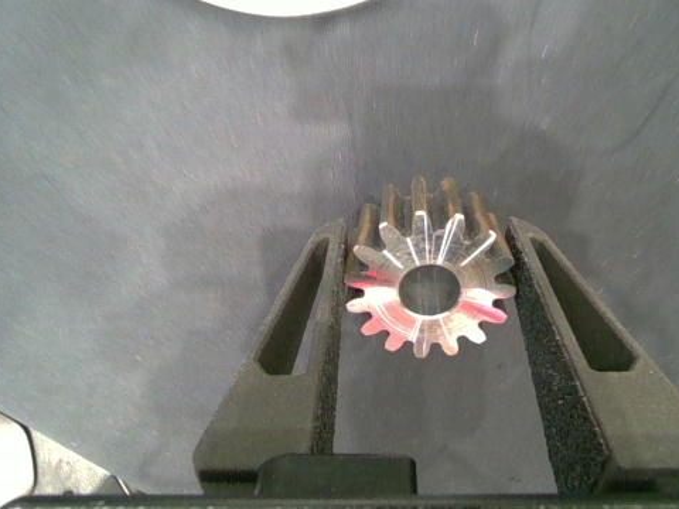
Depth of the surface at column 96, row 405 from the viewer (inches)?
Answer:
About 7.8 in.
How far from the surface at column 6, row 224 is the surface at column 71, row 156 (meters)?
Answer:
Around 0.038 m, point to point.
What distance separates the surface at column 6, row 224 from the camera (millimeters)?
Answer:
Maybe 169 mm.
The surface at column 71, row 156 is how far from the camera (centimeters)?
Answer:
I'd estimate 15.6 cm.
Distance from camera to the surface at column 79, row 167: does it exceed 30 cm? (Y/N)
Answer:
N
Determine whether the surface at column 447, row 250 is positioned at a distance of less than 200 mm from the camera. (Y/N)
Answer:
Y
